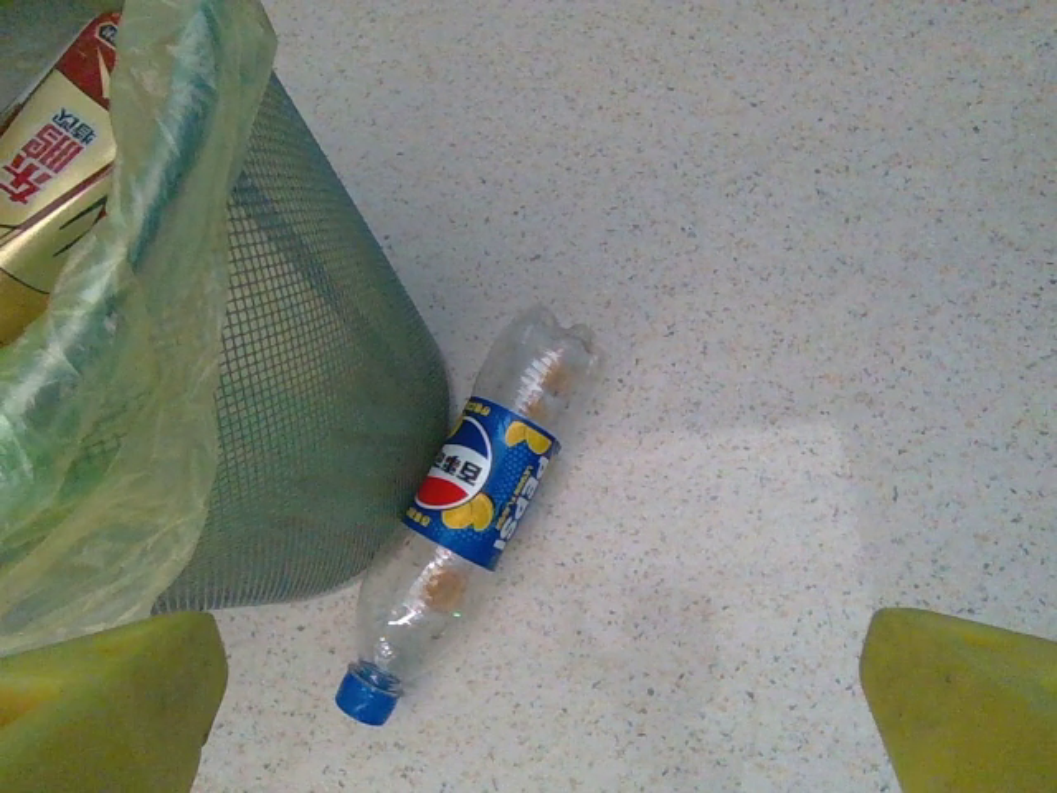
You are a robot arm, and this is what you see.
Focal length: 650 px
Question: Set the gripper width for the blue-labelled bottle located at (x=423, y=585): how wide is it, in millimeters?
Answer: The blue-labelled bottle located at (x=423, y=585): about 52 millimeters.

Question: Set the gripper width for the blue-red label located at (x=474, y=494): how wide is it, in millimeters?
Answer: The blue-red label located at (x=474, y=494): about 55 millimeters.

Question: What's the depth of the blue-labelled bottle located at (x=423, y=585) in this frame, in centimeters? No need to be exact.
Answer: The blue-labelled bottle located at (x=423, y=585) sits about 32 centimeters away.

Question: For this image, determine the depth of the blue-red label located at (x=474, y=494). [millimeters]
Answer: 326 millimeters, roughly.

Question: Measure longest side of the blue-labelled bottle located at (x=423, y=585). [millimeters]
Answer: Around 226 millimeters long.

